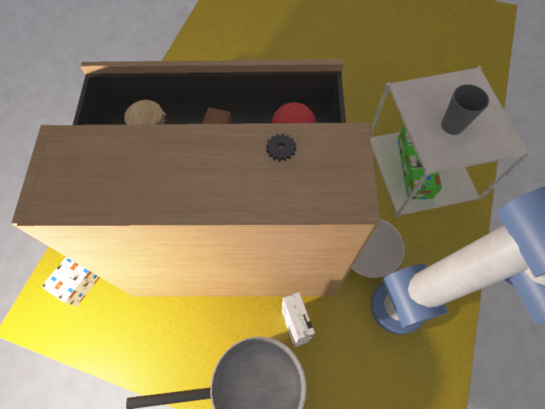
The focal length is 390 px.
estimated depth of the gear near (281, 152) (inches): 23.6
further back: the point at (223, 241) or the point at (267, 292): point at (267, 292)
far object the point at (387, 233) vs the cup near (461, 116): point at (387, 233)
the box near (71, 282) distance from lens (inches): 37.9
